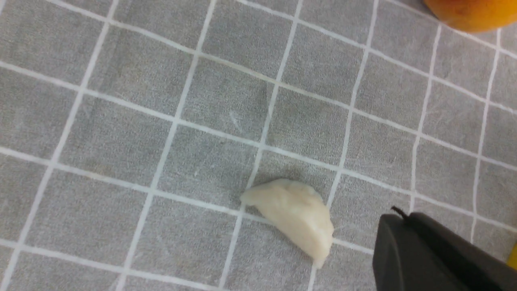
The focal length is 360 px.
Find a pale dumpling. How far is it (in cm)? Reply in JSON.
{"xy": [288, 201], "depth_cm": 19.7}
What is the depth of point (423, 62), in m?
0.237
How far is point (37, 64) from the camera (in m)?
0.178
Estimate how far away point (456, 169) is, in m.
0.233
